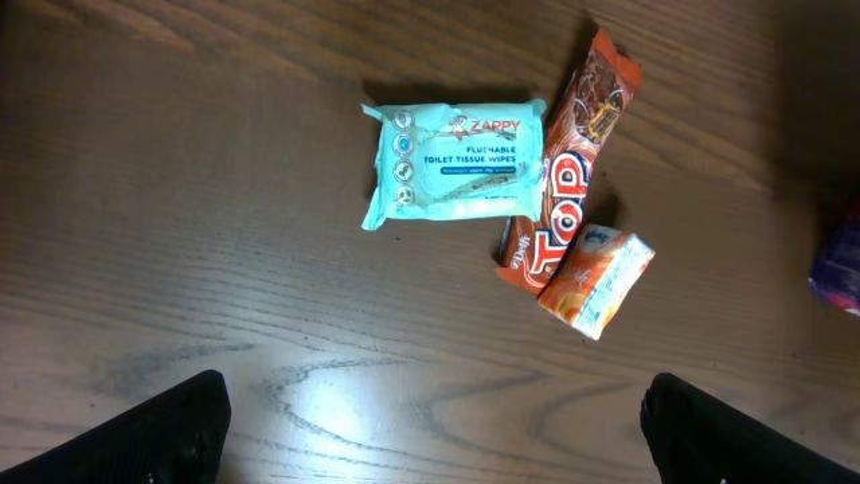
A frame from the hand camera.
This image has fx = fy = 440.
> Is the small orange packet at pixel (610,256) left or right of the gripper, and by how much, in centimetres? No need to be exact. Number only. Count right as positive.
12
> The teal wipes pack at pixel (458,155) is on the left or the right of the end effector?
right
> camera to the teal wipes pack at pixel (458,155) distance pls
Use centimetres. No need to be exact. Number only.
27
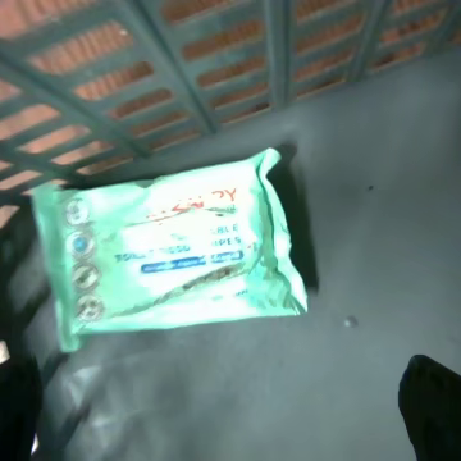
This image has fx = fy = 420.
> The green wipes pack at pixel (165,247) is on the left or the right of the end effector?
left
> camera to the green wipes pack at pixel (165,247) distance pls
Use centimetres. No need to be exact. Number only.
20
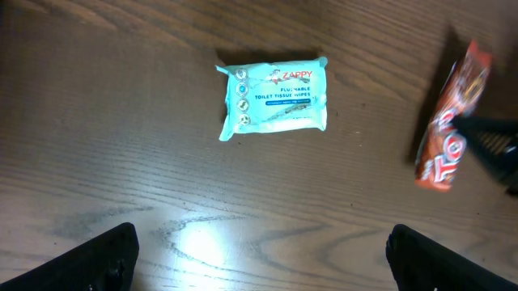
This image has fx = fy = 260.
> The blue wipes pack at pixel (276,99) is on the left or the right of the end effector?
right
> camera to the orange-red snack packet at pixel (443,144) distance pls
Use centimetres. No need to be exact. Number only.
33
